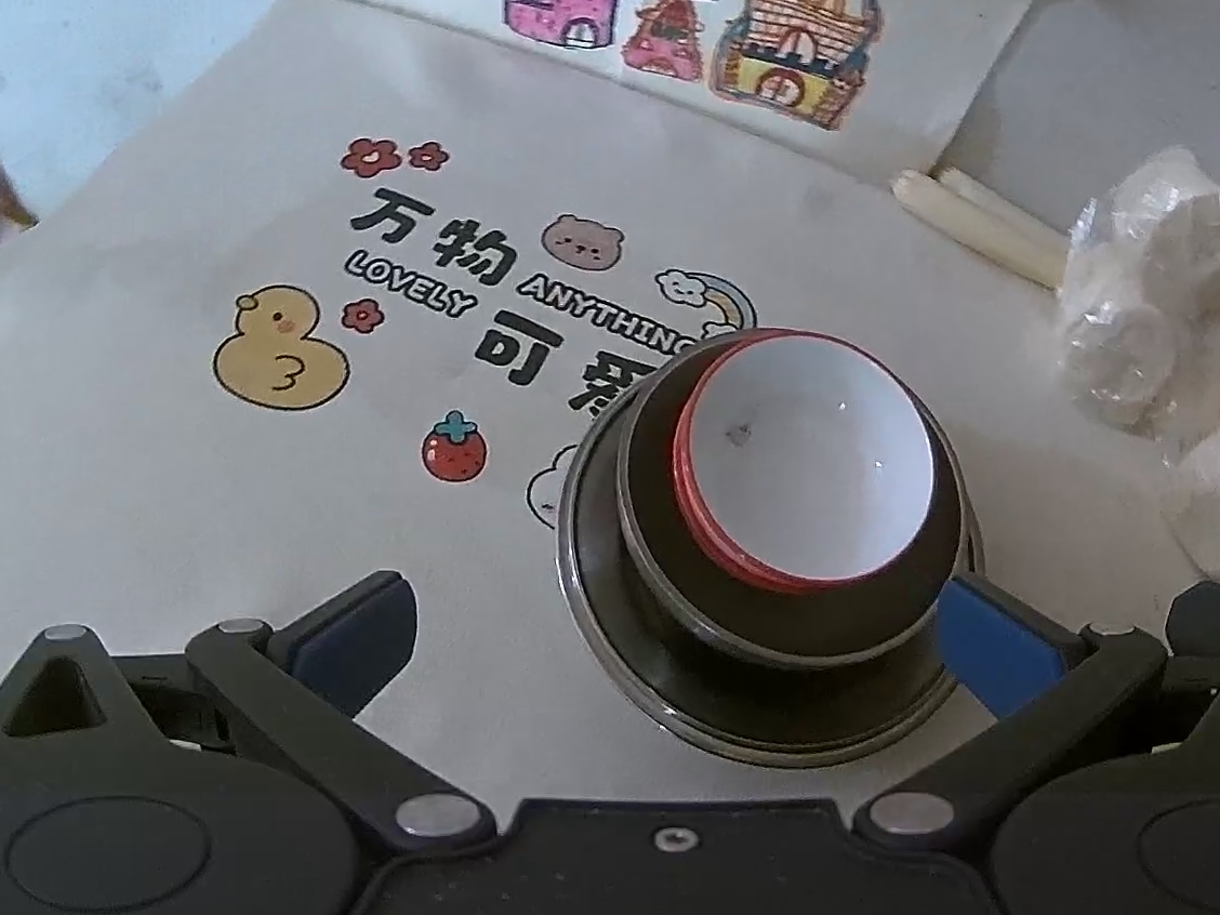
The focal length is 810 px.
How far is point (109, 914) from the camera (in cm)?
3.8
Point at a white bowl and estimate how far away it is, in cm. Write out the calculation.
Location: (803, 450)
Edges: (773, 336), (835, 583)
Size in pixels = √((835 - 773)² + (583 - 336)²) = 255 px
True size ≈ 9.0 cm
Depth = focal length × true size / size in pixels = 810 × 9.0 / 255 = 28.6 cm
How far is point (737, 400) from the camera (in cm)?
27.6
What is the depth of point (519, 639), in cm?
28.9
